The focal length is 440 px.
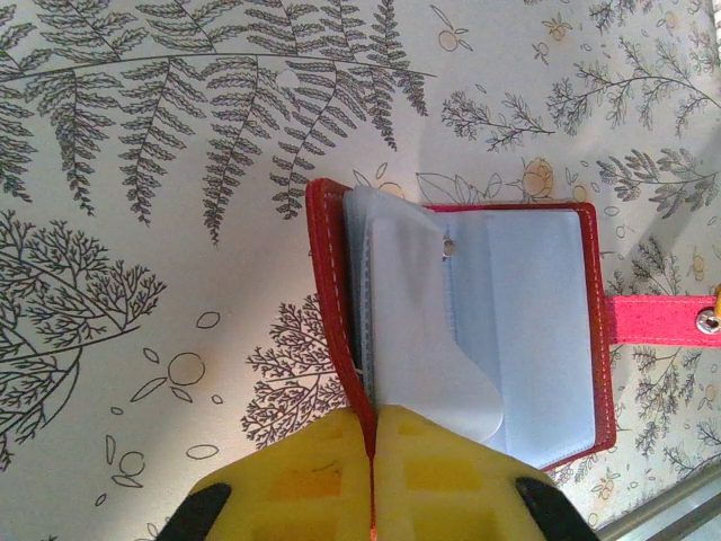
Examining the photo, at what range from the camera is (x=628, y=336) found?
0.18 meters

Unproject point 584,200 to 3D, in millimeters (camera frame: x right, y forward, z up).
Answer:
(97, 193, 32)

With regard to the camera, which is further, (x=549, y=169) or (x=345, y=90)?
(x=549, y=169)

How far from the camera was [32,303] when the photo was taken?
10.1cm

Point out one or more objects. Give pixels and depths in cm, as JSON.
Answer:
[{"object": "card holder", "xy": [530, 317], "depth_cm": 15.9}]

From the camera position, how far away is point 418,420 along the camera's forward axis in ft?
0.27

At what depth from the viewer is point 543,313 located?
0.16 metres

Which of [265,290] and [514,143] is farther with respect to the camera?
[514,143]

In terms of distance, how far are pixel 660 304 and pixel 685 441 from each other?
9.5 cm

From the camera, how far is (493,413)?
12.0 centimetres

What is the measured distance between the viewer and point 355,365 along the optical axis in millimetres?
96

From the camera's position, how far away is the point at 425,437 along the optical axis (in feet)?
0.25

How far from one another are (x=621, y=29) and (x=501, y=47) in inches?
3.37

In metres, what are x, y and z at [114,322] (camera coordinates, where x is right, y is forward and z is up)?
(-0.062, 0.108, -0.013)

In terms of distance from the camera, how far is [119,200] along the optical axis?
0.362 feet

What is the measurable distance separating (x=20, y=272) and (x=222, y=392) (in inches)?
2.19

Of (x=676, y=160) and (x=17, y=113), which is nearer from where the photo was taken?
(x=17, y=113)

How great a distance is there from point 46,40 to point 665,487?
0.964ft
